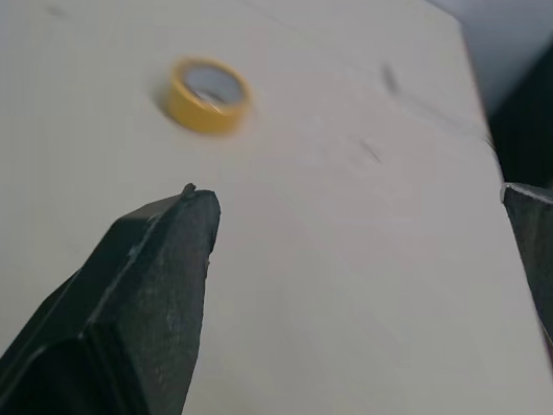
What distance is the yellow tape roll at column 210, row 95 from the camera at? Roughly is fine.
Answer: 23 cm
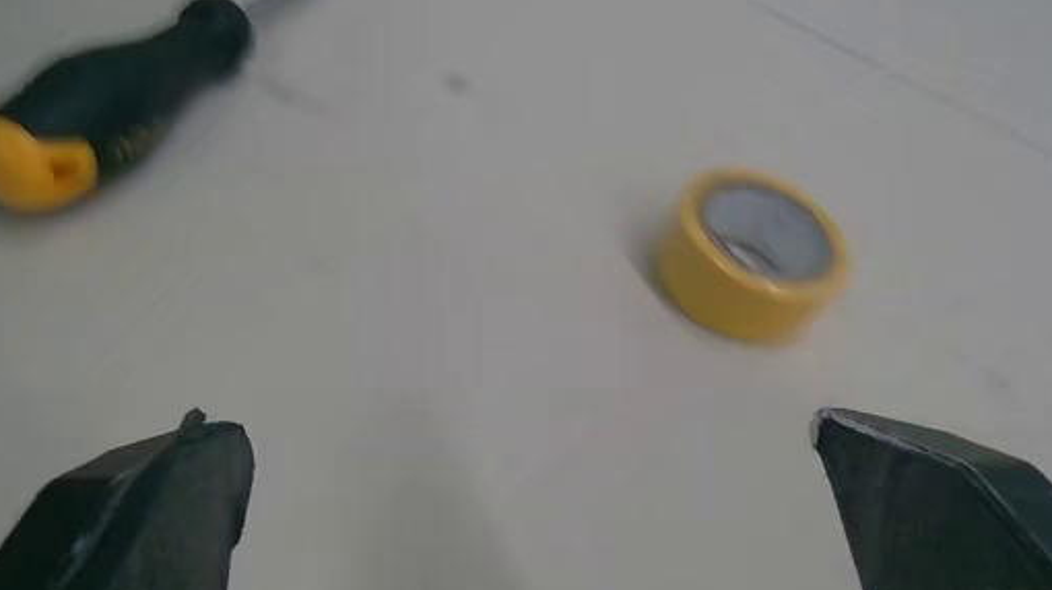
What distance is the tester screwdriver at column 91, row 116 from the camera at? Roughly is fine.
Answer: 17 cm
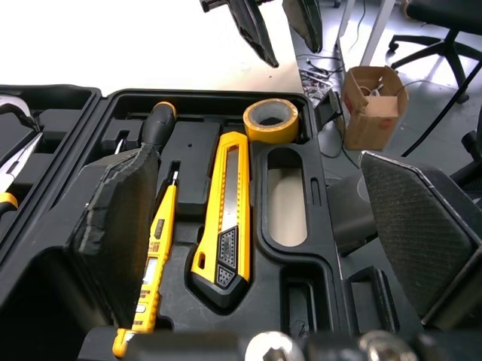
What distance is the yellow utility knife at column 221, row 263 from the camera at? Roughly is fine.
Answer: 18 cm
